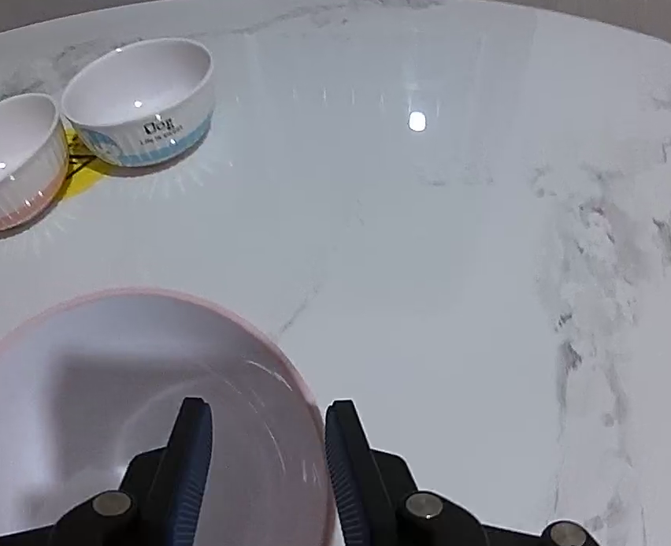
Of the two, the point at x=227, y=321 and the point at x=652, y=232, the one nearest the camera is the point at x=227, y=321.
From where the picture was taken, the point at x=408, y=273 is about 28.0 centimetres away.
Measured from the camera, the point at x=320, y=362 is 24.7 centimetres away.
From the look of it, the point at x=410, y=254 is 28.7 centimetres from the camera.
The range from the camera to the point at x=95, y=76 is 32.0 centimetres.
The estimated depth of the point at x=597, y=429 from the camera is 22.3 centimetres.
Straight-line distance, the point at x=597, y=429 to the point at x=410, y=254: 14.9 centimetres.
Taking depth into account, the point at x=95, y=76 and the point at x=408, y=273 are 27.5 centimetres apart.
